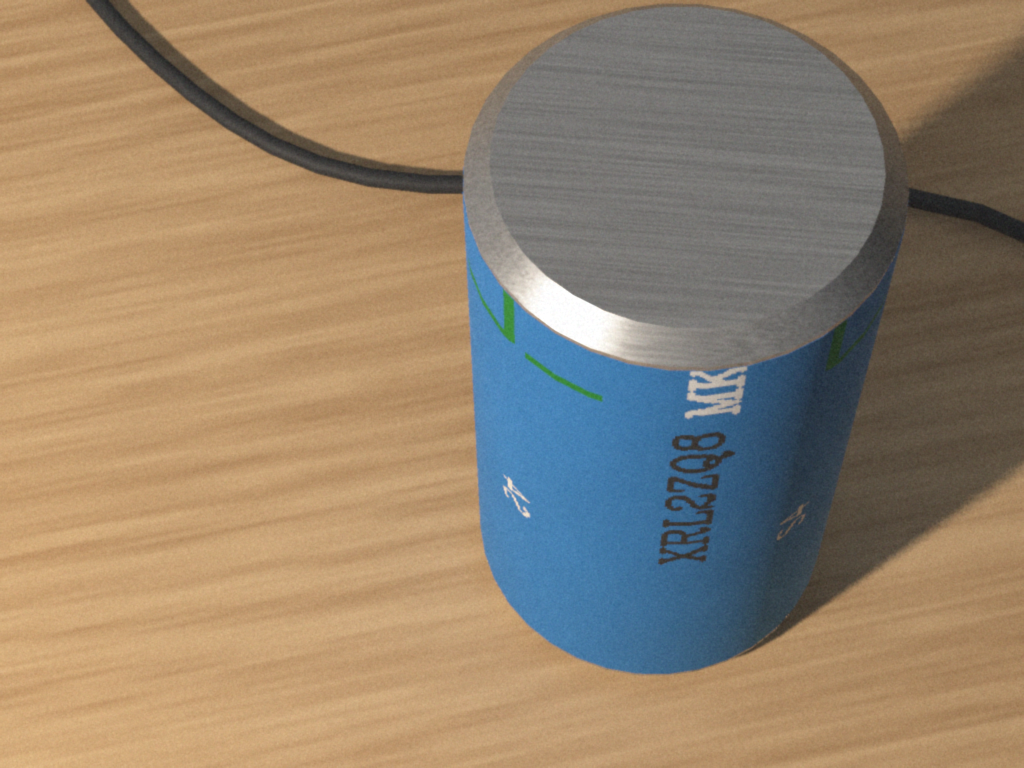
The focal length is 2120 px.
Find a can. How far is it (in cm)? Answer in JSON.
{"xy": [671, 324], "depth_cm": 29.7}
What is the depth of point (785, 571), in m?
0.38
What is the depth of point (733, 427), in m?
0.32
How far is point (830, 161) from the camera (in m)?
0.31
